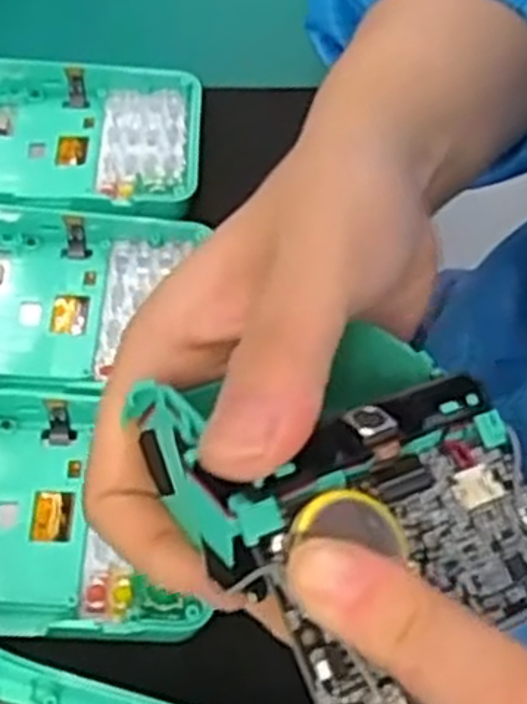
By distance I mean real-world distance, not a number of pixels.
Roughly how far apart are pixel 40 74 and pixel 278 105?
4.30 inches

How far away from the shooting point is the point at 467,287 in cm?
44.2

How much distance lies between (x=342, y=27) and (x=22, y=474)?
214mm

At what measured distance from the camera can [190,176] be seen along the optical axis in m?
0.370

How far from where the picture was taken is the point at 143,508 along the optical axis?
0.231 meters

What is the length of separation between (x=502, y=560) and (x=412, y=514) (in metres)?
0.021

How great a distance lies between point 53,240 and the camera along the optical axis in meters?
0.359

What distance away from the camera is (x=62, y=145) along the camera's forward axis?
387 millimetres

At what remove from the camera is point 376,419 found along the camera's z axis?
20.2 cm

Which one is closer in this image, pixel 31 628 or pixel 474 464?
pixel 474 464

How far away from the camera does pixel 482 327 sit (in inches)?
16.51

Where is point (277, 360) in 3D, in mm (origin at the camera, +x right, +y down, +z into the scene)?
(2, 1, 198)

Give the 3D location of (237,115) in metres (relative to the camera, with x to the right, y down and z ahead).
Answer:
(-0.012, -0.107, 0.411)

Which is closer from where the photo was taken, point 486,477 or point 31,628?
point 486,477

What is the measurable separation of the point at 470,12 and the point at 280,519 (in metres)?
0.193

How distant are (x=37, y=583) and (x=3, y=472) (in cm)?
4.1

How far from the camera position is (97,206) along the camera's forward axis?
355 millimetres

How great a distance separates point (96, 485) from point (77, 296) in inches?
5.07

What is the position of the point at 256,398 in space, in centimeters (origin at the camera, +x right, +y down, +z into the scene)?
(-0.2, 0.9, 19.2)

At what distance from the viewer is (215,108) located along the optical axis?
16.08 inches
